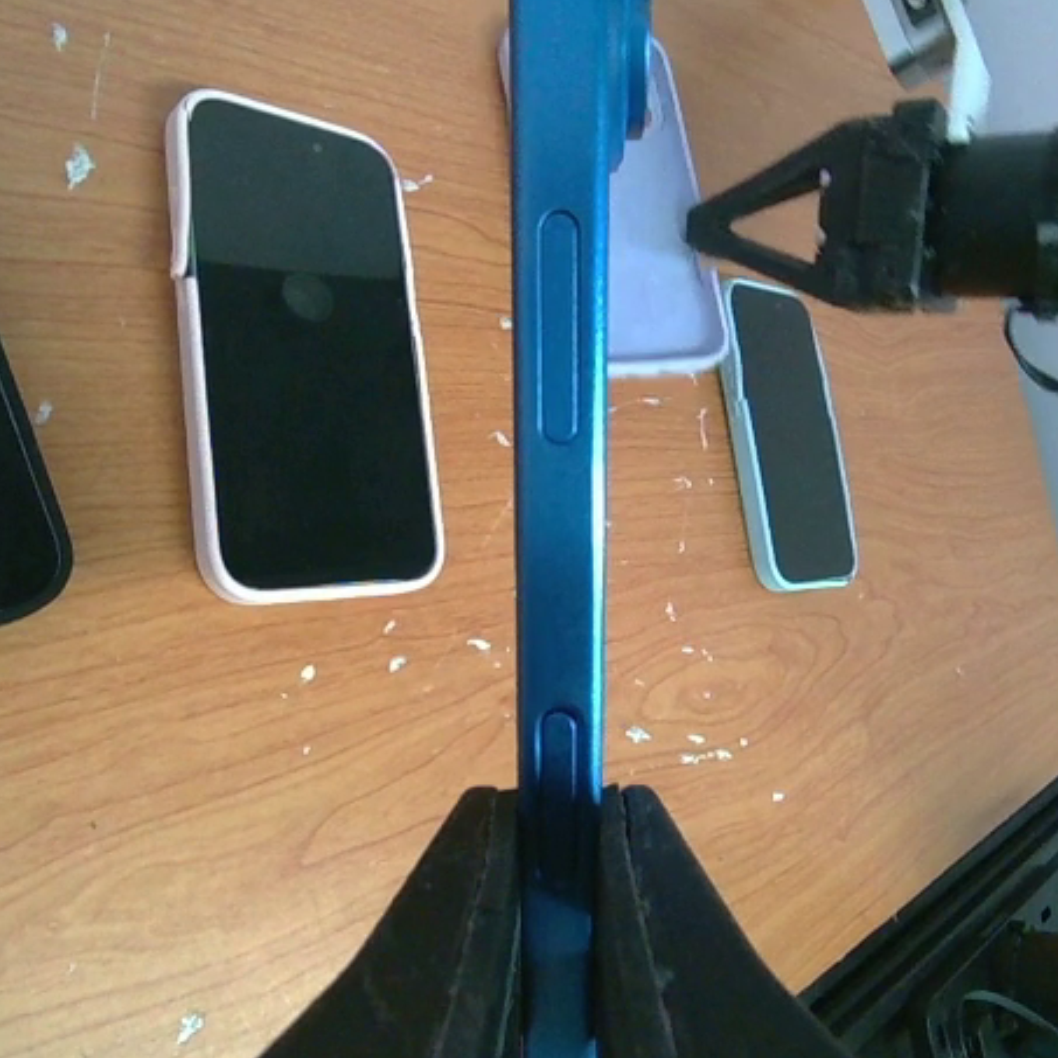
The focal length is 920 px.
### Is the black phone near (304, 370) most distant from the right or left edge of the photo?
Right

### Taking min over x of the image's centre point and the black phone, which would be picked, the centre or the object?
The object

